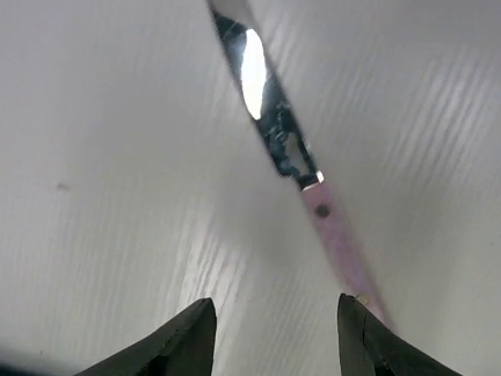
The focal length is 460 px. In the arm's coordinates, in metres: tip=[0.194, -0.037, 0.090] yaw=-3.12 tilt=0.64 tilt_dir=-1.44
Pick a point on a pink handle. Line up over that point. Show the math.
Pink handle: pixel (329, 223)
Spot straight below the gripper: (293, 257)
Gap right in the picture ≈ 0.016 m
Gap up in the picture ≈ 0.016 m
Picture right, in the arm's axes = (cos(yaw), sin(yaw)) = (cos(-3.12), sin(-3.12)) = (-1.000, -0.022)
Picture up, in the arm's axes = (-sin(yaw), cos(yaw)) = (0.022, -1.000)
Move = gap right × picture right + gap up × picture up = 0.016 × (-1.000, -0.022) + 0.016 × (0.022, -1.000) = (-0.016, -0.016) m
New position = tip + move = (0.194, -0.037) + (-0.016, -0.016) = (0.178, -0.053) m
Distance to move = √((-0.016)² + (-0.016)²) = 0.023 m
Lined up before moving (within 0.02 m)? 0.023 ≥ 0.02, so no
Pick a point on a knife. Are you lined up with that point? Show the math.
Knife: pixel (264, 101)
Spot straight below the gripper: (293, 257)
Gap right in the picture ≈ -0.012 m
Gap up in the picture ≈ 0.069 m
Picture right, in the arm's axes = (cos(yaw), sin(yaw)) = (cos(-3.12), sin(-3.12)) = (-1.000, -0.022)
Picture up, in the arm's axes = (-sin(yaw), cos(yaw)) = (0.022, -1.000)
Move = gap right × picture right + gap up × picture up = -0.012 × (-1.000, -0.022) + 0.069 × (0.022, -1.000) = (0.014, -0.069) m
New position = tip + move = (0.194, -0.037) + (0.014, -0.069) = (0.208, -0.106) m
Distance to move = √(0.014² + (-0.069)²) = 0.070 m
Lined up (within 0.02 m)? 0.070 ≥ 0.02, so no
